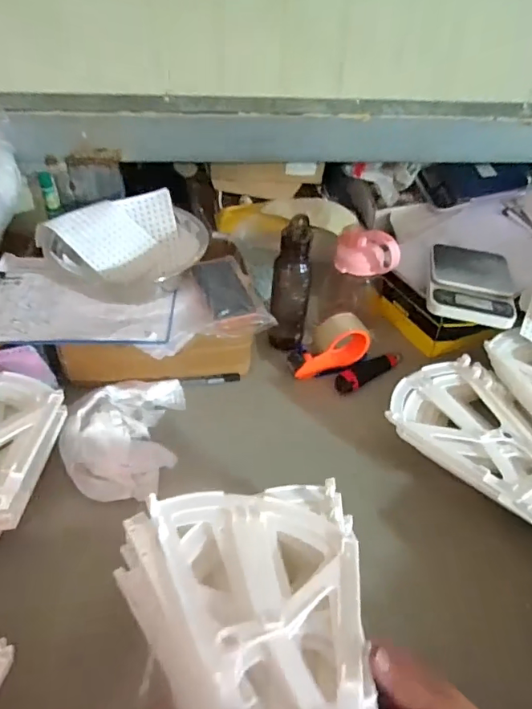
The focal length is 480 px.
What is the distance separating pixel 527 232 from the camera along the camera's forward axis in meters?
1.014

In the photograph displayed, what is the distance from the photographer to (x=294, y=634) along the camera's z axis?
1.375 ft

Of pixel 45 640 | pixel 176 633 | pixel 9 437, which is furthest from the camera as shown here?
pixel 9 437

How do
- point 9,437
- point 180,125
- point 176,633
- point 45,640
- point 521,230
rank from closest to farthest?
point 176,633
point 45,640
point 9,437
point 180,125
point 521,230

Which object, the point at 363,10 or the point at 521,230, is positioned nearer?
the point at 363,10

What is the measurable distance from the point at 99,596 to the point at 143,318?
15.62 inches

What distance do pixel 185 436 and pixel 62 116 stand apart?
0.585m

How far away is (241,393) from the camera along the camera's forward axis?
824mm

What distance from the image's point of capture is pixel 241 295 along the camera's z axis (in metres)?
0.785

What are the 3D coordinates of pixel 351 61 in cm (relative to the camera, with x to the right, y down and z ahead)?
(13.9, -47.9, 82.3)

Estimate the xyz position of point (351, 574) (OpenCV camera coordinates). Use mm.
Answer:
(85, 219, 472)

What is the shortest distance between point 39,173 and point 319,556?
0.792 metres

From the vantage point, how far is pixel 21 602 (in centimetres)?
57.9

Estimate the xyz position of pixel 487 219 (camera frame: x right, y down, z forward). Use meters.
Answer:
(0.462, -0.280, 1.036)

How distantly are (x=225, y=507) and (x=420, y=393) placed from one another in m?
0.399

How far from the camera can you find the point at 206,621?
0.417 m

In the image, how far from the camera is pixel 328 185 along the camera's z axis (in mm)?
1227

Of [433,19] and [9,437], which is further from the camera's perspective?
[433,19]

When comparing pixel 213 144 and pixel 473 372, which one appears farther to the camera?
pixel 213 144

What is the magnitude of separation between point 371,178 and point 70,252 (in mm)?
641

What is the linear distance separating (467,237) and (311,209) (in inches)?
12.94

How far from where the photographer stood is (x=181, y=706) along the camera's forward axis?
0.393m

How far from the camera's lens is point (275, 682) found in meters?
0.376
